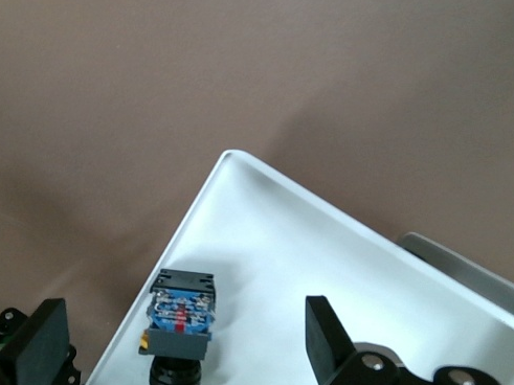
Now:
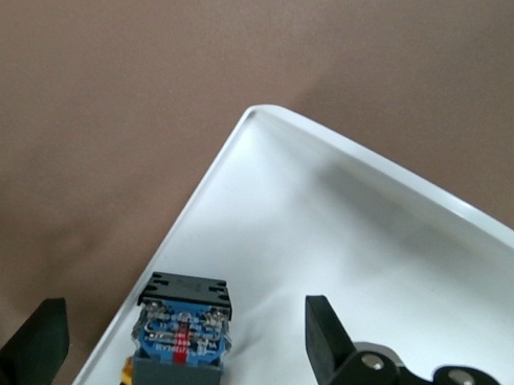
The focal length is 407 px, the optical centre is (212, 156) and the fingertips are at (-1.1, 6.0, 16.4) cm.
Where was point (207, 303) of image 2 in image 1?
[198, 290]
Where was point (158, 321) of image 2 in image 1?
[164, 304]
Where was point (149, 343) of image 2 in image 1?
[158, 318]
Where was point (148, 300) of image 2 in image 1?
[156, 289]
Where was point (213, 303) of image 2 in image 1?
[201, 291]
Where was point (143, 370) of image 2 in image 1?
[155, 337]
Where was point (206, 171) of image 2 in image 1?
[196, 196]
